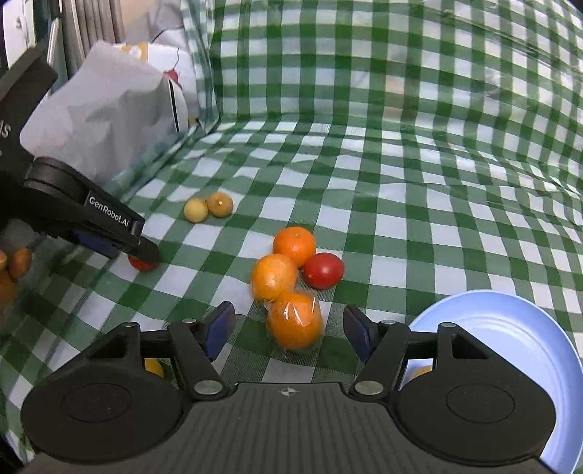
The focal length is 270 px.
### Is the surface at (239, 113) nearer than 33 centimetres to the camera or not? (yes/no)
no

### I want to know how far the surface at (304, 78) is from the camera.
41.5 centimetres.

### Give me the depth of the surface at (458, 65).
Maybe 32.0 centimetres.

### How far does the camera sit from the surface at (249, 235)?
The surface at (249, 235) sits about 26.4 centimetres away.

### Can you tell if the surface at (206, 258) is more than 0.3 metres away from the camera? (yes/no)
no

